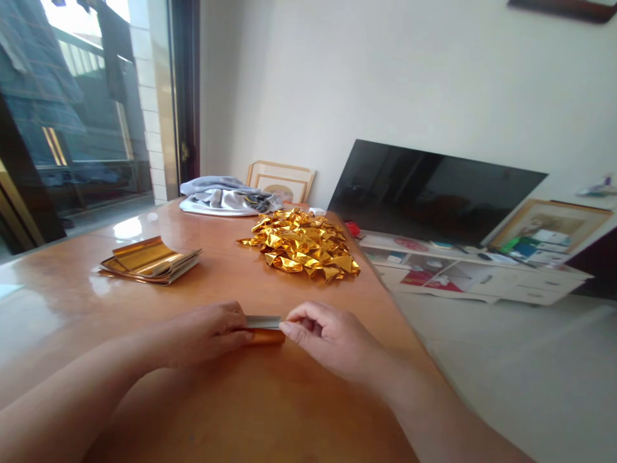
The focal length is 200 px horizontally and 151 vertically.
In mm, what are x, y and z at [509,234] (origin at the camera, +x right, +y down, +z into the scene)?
(1656, 37, 1925)

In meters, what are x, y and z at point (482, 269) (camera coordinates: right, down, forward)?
(1.313, 0.396, 1.721)

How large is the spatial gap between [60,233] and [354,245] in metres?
1.021

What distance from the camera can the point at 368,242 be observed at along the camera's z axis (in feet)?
4.951

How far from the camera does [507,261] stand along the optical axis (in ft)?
5.802

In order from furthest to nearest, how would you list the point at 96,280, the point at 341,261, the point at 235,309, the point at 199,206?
the point at 199,206
the point at 341,261
the point at 96,280
the point at 235,309

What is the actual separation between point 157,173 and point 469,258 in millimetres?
2327

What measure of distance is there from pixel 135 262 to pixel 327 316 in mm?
407

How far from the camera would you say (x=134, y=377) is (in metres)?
0.165

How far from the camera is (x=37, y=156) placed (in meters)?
1.884

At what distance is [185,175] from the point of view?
1268 millimetres

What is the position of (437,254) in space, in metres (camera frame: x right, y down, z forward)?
(0.931, 0.224, 1.618)

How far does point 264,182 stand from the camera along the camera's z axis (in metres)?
1.585

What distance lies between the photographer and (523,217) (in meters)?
1.964

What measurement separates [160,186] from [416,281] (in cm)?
221.1

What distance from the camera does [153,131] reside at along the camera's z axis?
3.694 ft

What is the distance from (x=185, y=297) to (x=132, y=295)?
0.296ft

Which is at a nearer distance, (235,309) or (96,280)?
(235,309)

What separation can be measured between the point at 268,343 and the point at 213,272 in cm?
23.1

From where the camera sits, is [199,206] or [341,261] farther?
[199,206]

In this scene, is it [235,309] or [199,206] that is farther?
[199,206]

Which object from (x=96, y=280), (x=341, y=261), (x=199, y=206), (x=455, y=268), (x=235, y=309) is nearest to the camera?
(x=235, y=309)

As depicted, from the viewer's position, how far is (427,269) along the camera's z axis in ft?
6.330
